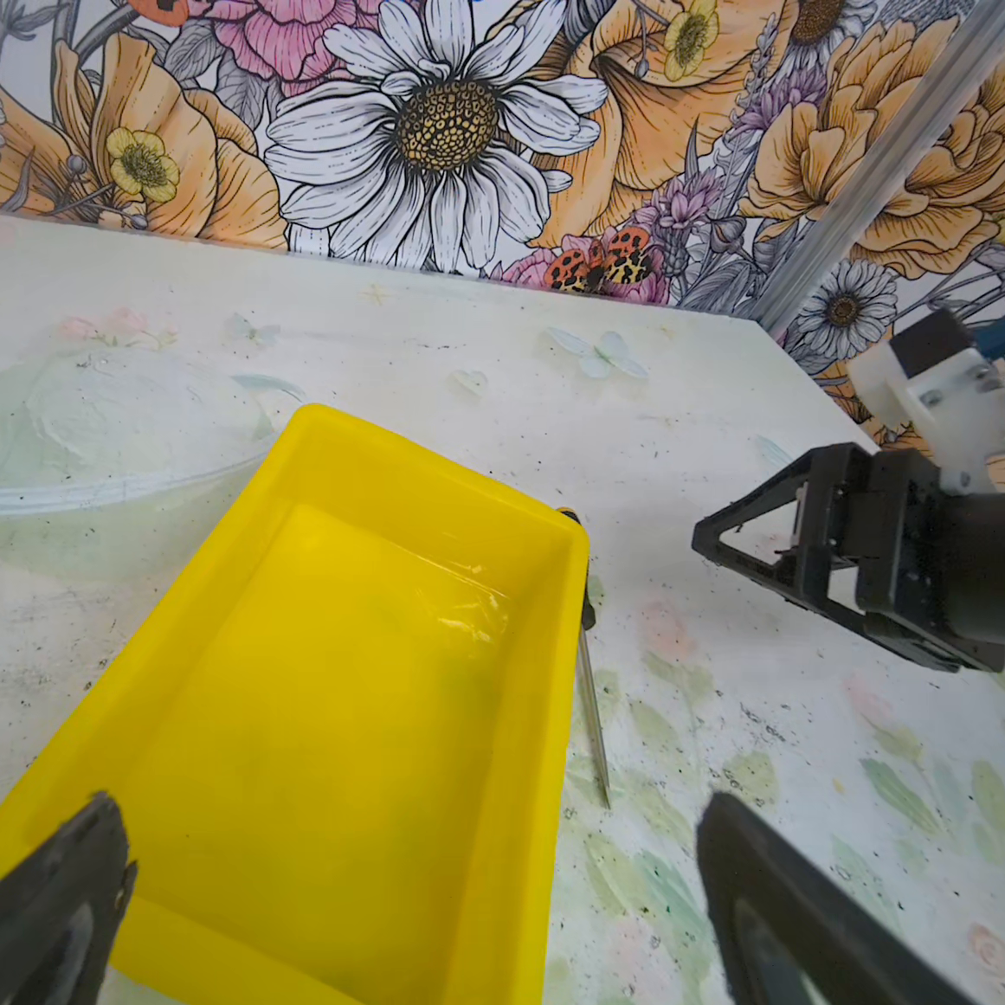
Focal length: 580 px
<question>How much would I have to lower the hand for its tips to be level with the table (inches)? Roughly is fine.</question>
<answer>8 inches</answer>
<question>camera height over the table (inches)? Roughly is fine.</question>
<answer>11 inches</answer>
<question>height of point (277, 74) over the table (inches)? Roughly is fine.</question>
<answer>5 inches</answer>
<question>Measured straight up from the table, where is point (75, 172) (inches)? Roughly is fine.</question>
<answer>1 inch</answer>
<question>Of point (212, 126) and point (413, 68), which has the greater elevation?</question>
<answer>point (413, 68)</answer>
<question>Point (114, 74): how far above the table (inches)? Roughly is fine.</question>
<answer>4 inches</answer>
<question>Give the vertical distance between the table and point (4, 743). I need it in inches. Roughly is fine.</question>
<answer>0 inches</answer>
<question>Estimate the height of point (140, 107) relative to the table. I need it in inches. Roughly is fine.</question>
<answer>3 inches</answer>
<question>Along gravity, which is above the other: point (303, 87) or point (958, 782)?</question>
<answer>point (303, 87)</answer>
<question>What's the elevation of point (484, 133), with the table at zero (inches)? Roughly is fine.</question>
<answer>5 inches</answer>
